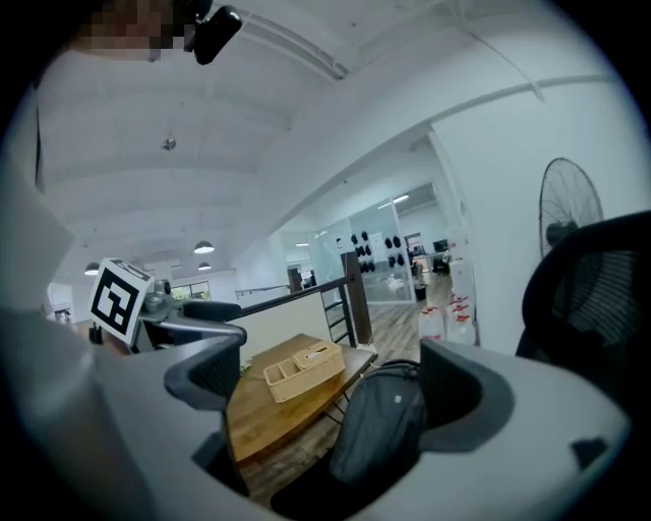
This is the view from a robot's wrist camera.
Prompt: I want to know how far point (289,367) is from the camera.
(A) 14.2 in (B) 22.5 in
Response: (B)

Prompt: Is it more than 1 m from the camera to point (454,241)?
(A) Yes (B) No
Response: (A)

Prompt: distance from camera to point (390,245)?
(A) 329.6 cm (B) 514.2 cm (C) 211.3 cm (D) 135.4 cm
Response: (A)

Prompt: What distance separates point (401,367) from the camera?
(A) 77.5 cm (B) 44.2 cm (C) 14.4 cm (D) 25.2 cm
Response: (B)

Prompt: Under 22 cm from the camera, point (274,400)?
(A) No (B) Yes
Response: (A)

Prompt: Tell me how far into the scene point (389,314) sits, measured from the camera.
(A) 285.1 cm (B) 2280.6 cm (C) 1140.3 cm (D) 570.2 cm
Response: (A)

